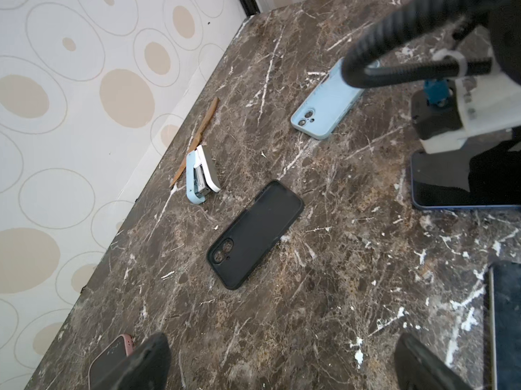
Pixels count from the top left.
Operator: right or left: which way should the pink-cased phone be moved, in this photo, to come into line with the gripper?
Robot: right
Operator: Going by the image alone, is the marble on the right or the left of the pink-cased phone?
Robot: right
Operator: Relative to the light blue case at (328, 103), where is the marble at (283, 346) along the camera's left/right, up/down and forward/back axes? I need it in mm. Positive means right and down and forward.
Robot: -72, 298, -117
